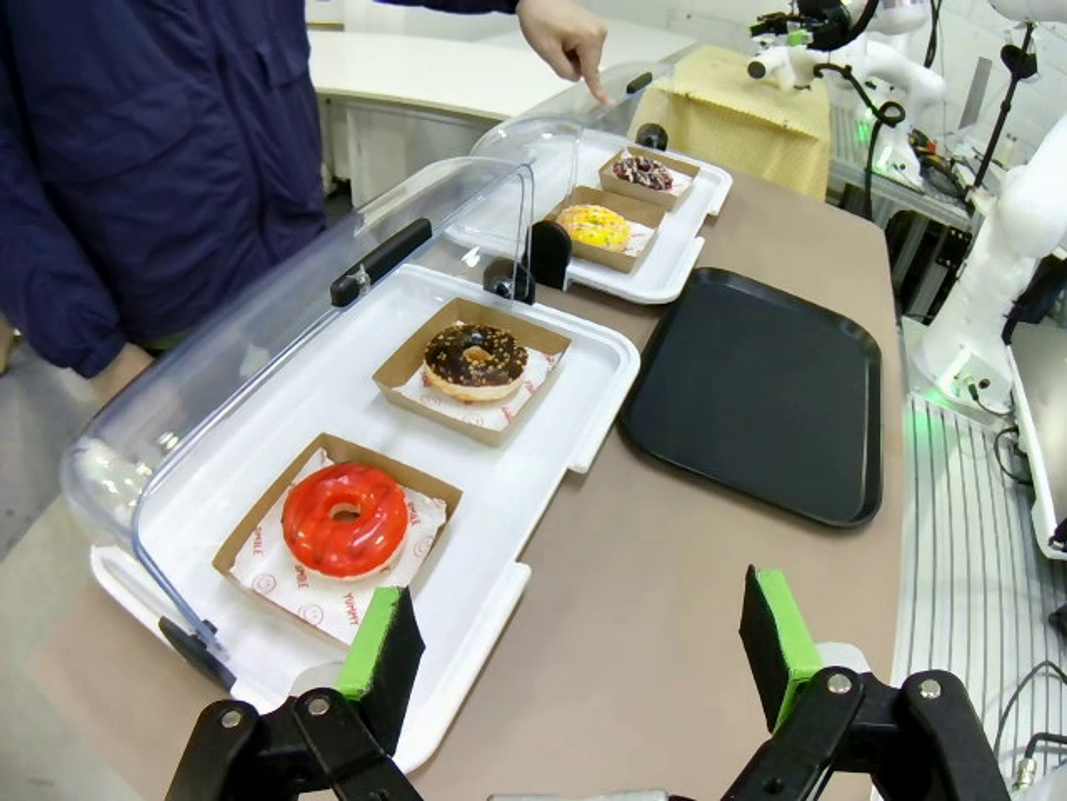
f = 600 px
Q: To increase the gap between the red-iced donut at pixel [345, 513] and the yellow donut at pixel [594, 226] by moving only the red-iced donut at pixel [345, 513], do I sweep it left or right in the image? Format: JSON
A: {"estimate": "left"}
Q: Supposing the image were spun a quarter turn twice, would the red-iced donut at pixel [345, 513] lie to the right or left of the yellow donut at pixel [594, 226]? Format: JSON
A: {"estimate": "right"}
